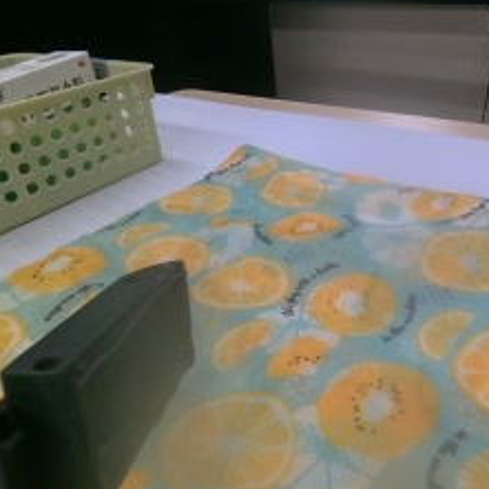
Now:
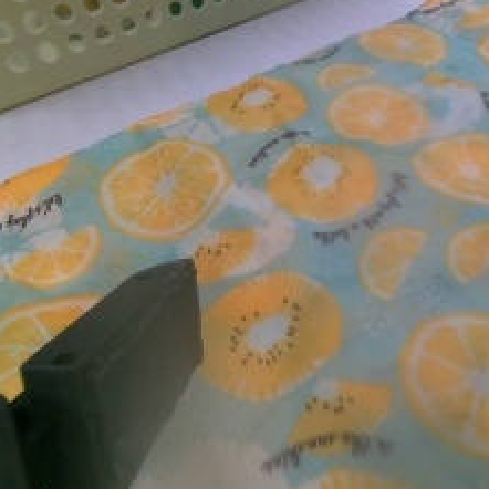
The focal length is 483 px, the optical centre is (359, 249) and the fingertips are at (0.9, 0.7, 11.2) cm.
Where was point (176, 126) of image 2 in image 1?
out of view
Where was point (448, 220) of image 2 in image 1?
[215, 327]
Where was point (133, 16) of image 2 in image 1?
out of view
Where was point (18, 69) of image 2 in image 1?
out of view
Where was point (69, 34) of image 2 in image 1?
out of view
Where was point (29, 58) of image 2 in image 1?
out of view
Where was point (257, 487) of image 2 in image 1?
out of view
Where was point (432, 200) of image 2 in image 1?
[204, 315]
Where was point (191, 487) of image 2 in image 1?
out of view
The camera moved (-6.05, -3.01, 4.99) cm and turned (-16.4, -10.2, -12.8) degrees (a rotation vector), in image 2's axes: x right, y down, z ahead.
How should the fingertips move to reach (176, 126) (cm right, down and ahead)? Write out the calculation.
Same point in image 1: out of view, so can't triangulate
Estimated depth ≈ 21.6 cm
Right of the camera = (x − centre x) × depth ÷ focal length = (176 − 359) × 21.6 ÷ 483 = -8.2 cm
Down from the camera = (y − centre y) × depth ÷ focal length = (126 − 249) × 21.6 ÷ 483 = -5.5 cm
From the fingertips = (right, down, depth) − fingertips = (-8.2, -5.5, 21.6) − (0.9, 0.7, 11.2) = (-9.1, -6.2, 10.4) cm
Between the fingers? no
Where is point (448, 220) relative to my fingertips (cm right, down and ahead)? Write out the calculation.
Same point in image 1: (215, 327)
Lens distortion: small
Corrected for the turn = (215, 327) rotated by (16.4, 10.2, 12.8) degrees = (306, 165)
Shift in x = 306 − 448 = -142 px
Pixels from centre = 306 − 359 = -53 px
Depth = (focal length × move right − pixels from centre × move ahead) ÷ shift = (483 × (-6.05) − (-53) × 4.99) ÷ (-142) = (-2922.15 − (-264.47)) ÷ (-142) = -2657.68 ÷ (-142) = 18.7 cm
Right of the camera = (x − centre x) × depth ÷ focal length = (448 − 359) × 18.7 ÷ 483 = 3.4 cm
Down from the camera = (y − centre y) × depth ÷ focal length = (220 − 249) × 18.7 ÷ 483 = -1.1 cm
From the fingertips = (right, down, depth) − fingertips = (3.4, -1.1, 18.7) − (0.9, 0.7, 11.2) = (2.5, -1.8, 7.5) cm
Between the fingers? no
